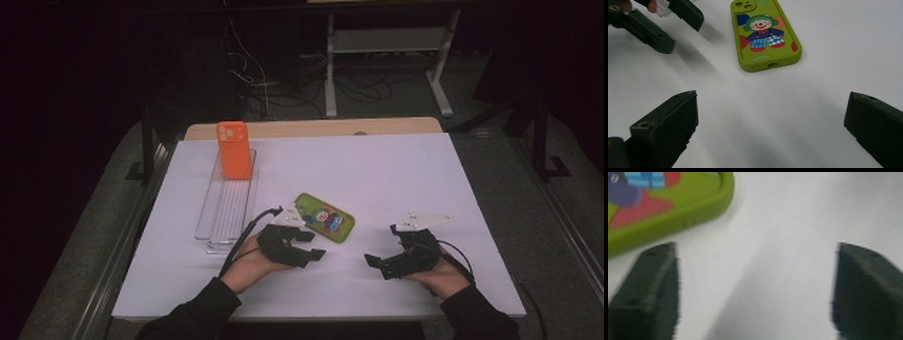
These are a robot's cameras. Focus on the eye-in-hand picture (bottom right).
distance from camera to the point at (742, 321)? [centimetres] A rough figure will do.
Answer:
14
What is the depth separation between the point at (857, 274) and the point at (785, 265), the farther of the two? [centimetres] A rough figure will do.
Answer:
7
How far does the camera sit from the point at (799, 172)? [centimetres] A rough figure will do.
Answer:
19
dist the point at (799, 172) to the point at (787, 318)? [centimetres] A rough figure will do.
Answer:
8
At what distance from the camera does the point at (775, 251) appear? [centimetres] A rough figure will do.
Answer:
16
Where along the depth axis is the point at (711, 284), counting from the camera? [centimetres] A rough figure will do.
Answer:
15
